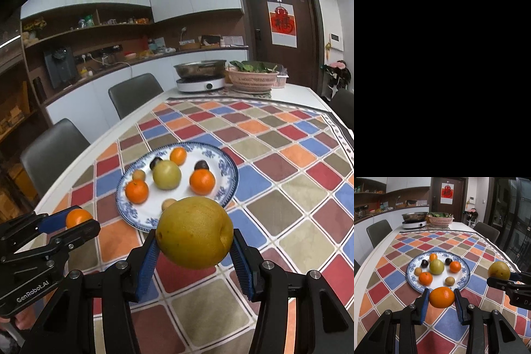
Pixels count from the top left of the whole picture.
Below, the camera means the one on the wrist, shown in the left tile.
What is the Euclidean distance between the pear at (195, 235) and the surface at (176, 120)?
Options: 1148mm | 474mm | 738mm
474mm
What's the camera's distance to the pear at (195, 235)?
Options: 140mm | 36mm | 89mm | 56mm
89mm
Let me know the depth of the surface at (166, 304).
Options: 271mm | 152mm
152mm
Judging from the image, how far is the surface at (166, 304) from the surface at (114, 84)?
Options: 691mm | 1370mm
1370mm
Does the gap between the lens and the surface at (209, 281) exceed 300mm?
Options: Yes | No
No
